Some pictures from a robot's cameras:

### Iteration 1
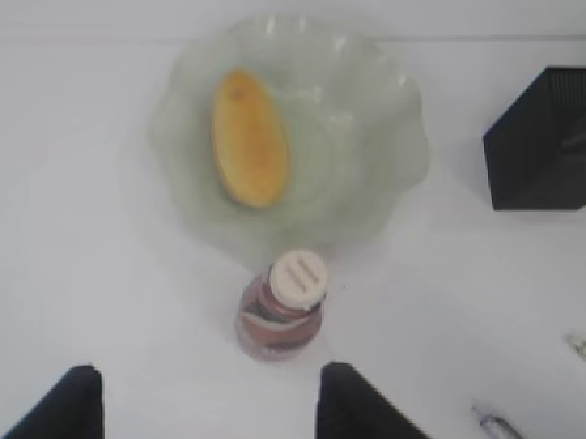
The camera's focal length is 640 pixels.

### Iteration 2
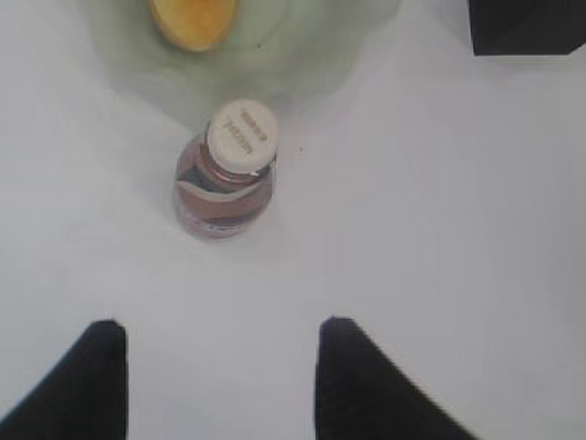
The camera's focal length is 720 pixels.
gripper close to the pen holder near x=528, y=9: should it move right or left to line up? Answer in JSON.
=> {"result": "right"}
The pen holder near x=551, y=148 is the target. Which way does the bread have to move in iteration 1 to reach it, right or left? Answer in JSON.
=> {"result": "right"}
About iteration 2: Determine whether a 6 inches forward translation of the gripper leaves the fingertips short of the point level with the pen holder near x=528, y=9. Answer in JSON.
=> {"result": true}
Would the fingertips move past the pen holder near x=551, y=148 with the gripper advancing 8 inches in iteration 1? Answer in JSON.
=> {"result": false}
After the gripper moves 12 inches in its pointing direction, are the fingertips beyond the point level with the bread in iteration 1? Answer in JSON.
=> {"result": false}
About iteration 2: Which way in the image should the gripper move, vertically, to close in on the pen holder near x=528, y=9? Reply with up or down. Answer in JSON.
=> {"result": "up"}
